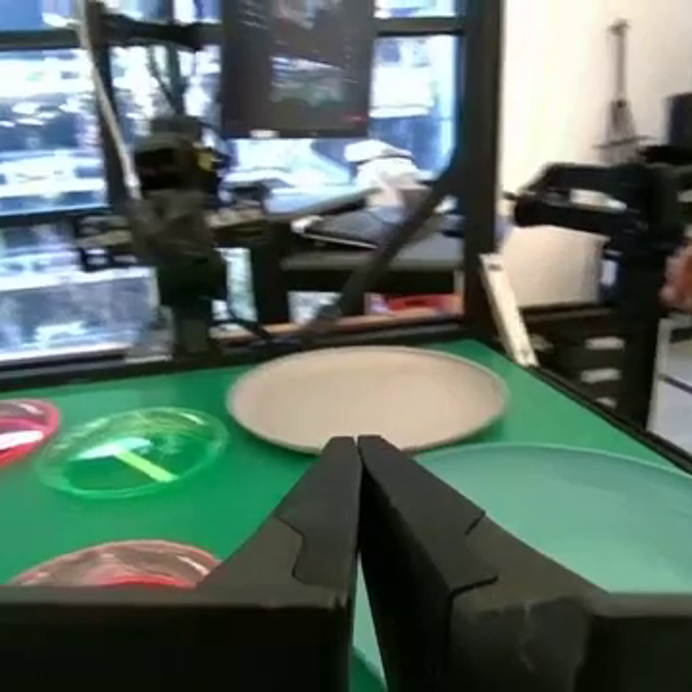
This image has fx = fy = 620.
<question>How far would my fingertips travel in a straight line to get to the teal plate near (644, 529)?</question>
<answer>356 millimeters</answer>
